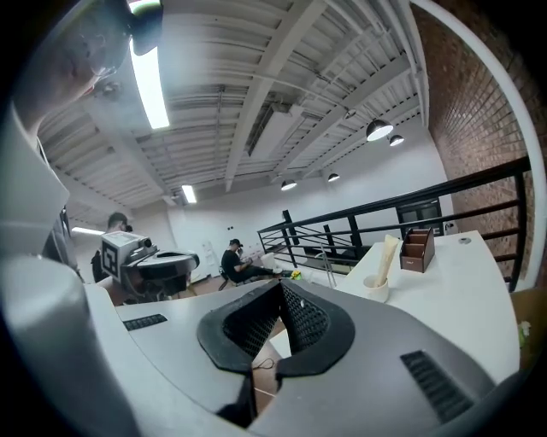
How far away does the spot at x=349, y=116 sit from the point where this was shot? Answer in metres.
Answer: About 1.81 m
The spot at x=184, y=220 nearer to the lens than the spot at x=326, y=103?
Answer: No
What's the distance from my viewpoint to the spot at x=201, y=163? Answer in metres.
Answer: About 2.82 m
